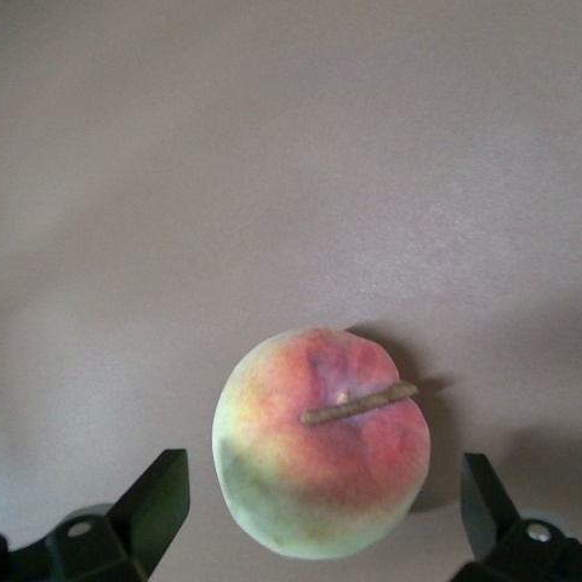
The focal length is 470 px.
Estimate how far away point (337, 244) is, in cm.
21.2
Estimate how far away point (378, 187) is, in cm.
20.5
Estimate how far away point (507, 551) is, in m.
0.099
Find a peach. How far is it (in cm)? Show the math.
Position in the image: (317, 491)
Edges: (282, 333), (355, 552)
Span in the image = √((355 - 282)² + (552 - 333)²) = 231 px
Actual span ≈ 7.7 cm
Distance from the camera = focal length × actual span / span in the image = 470 × 7.7 / 231 = 15.7 cm
